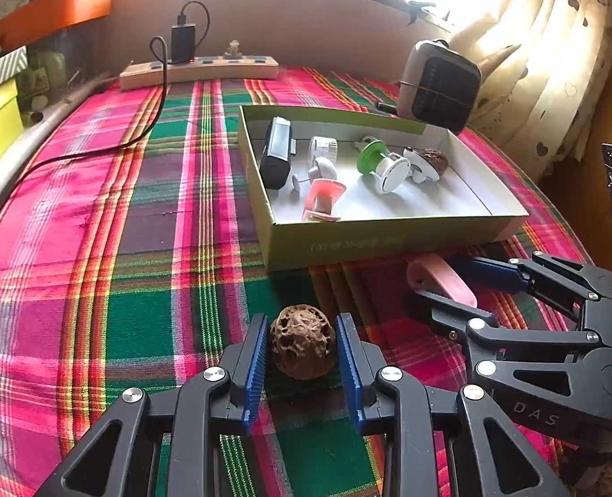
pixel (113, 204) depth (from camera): 157 millimetres
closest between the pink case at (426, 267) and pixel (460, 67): The pink case at (426, 267)
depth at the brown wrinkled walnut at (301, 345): 103 millimetres
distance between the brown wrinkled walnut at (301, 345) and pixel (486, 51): 746 millimetres
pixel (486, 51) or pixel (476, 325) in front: Pixel (476, 325)
